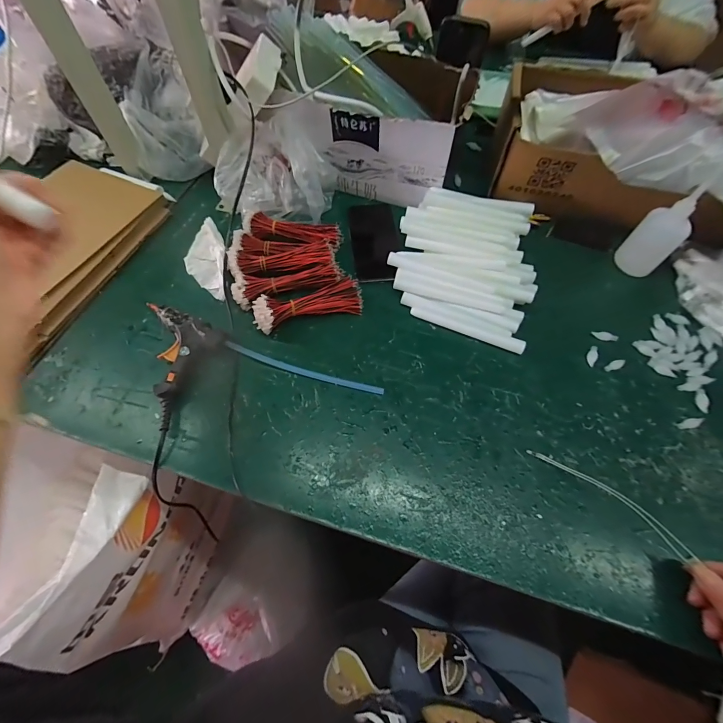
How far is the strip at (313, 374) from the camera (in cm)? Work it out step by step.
Edge pixels: (225, 346), (381, 394)
True size ≈ 20.2 cm
Apparent size = √((381 - 225)² + (394 - 346)²) = 163 px
Focal length ≈ 350 px
Distance from the camera = focal length × true size / apparent size = 350 × 20.2 / 163 = 43.4 cm
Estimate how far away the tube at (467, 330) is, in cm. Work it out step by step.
Edge pixels: (410, 310), (524, 349)
True size ≈ 16.1 cm
Apparent size = √((524 - 410)² + (349 - 310)²) = 120 px
Distance from the camera = focal length × true size / apparent size = 350 × 16.1 / 120 = 47.0 cm
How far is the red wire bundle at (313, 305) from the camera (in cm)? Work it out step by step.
Edge pixels: (253, 317), (361, 294)
True size ≈ 14.5 cm
Apparent size = √((361 - 253)² + (317 - 294)²) = 110 px
Distance from the camera = focal length × true size / apparent size = 350 × 14.5 / 110 = 46.1 cm
